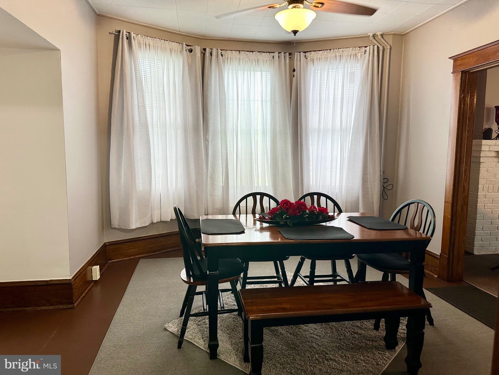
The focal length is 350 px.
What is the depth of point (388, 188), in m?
4.41
